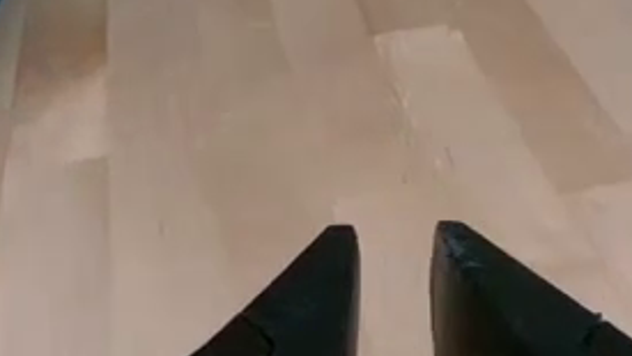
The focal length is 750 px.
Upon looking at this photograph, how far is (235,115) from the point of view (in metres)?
0.358

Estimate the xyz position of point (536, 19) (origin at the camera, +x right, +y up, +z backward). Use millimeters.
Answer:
(121, 88, -403)

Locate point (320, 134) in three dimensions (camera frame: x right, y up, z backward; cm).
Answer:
(0.2, 2.1, -34.7)

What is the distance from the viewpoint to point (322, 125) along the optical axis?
351 millimetres

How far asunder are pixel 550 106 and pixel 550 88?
0.014m

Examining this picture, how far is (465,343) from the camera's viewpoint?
0.281 feet

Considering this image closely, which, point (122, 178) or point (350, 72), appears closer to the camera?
point (122, 178)

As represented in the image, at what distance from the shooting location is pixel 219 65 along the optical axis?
38.6cm

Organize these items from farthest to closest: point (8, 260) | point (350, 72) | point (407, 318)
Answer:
1. point (350, 72)
2. point (8, 260)
3. point (407, 318)

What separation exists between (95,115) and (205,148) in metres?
0.062

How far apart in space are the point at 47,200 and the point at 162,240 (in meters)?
0.058

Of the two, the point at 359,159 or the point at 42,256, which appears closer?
the point at 42,256

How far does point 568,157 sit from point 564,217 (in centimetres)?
3.5

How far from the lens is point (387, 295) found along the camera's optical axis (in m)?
0.286

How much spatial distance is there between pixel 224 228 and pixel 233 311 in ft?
0.133

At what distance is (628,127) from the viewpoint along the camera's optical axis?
342mm

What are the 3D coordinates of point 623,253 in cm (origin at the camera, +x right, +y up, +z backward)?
(12.2, -3.0, -29.4)

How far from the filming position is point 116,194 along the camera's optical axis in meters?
0.326

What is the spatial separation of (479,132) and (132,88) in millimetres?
173

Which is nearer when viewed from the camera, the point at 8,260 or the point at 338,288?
the point at 338,288

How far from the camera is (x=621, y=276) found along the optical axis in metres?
0.286

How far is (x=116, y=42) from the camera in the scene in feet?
1.317

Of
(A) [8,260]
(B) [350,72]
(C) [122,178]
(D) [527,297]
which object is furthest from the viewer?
(B) [350,72]
